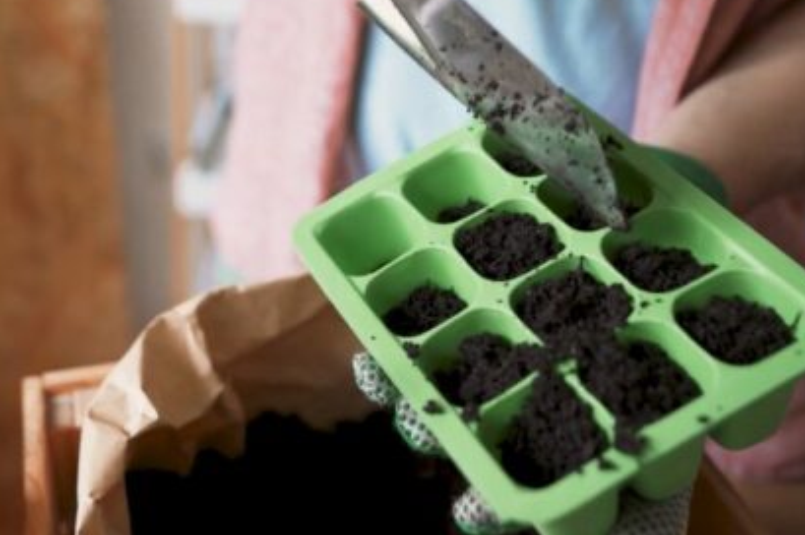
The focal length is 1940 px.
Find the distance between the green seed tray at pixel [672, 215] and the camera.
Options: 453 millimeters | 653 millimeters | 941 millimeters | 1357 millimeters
653 millimeters

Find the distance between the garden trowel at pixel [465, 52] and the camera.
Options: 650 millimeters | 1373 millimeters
650 millimeters

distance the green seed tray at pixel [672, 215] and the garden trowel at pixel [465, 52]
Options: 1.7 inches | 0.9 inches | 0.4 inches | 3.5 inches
3.5 inches

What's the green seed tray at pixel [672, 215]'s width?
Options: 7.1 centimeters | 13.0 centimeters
13.0 centimeters

